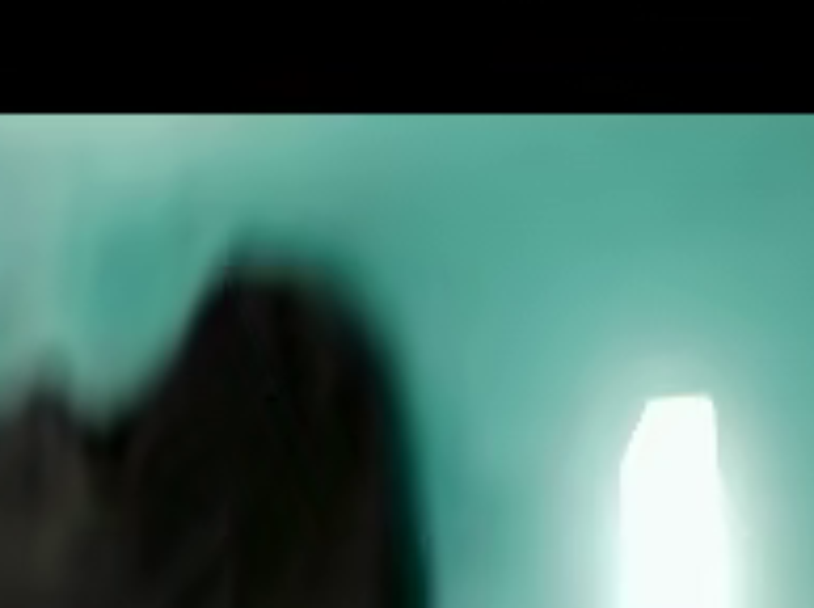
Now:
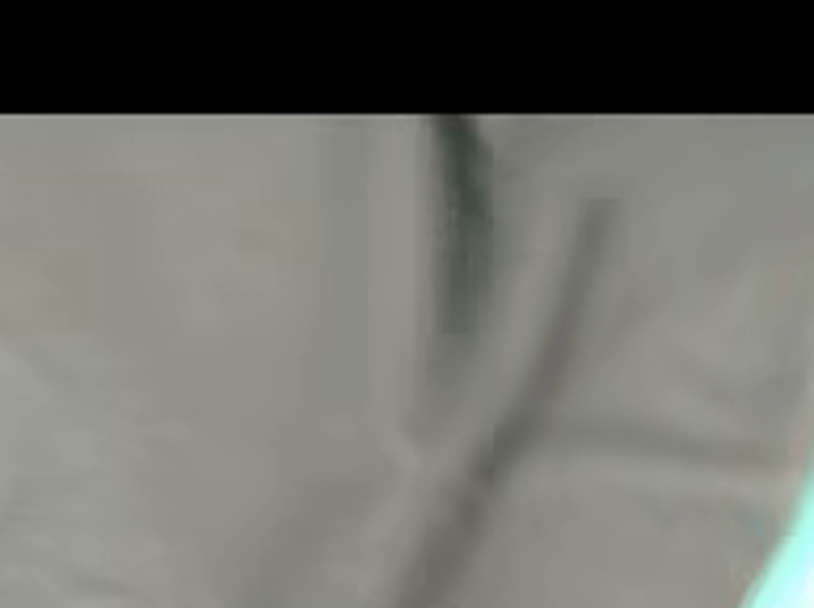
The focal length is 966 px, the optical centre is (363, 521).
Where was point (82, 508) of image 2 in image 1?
[511, 536]
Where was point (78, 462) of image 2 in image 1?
[521, 489]
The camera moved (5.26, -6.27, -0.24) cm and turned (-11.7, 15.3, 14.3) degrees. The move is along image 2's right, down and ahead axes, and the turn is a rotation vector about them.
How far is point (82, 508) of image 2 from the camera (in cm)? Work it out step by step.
Same point in image 1: (511, 536)
Lens distortion: small
Corrected for the turn = (511, 536) rotated by (11.7, -15.3, -14.3) degrees = (228, 333)
Parallax in y = 333 - 508 = -175 px
Pixels from centre = 333 - 521 = -188 px
Depth = (focal length * move down - pixels from centre * move ahead) / parallax = (966 * (-6.27) - (-188) * (-0.24)) / (-175) = (-6056.82 - 45.12) / (-175) = -6101.94 / (-175) = 34.9 cm
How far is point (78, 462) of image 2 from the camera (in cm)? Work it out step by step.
Same point in image 1: (521, 489)
Lens distortion: small
Corrected for the turn = (521, 489) rotated by (11.7, -15.3, -14.3) degrees = (226, 282)
Parallax in y = 282 - 462 = -180 px
Pixels from centre = 282 - 521 = -239 px
Depth = (focal length * move down - pixels from centre * move ahead) / parallax = (966 * (-6.27) - (-239) * (-0.24)) / (-180) = (-6056.82 - 57.36) / (-180) = -6114.18 / (-180) = 34.0 cm
